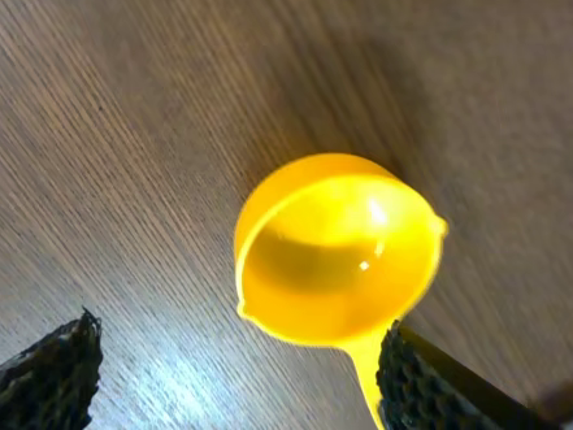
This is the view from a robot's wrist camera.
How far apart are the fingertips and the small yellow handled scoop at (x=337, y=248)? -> Roughly 7.4cm.
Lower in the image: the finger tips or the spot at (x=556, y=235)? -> The finger tips.
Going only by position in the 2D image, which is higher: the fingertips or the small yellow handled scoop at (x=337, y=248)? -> The small yellow handled scoop at (x=337, y=248).
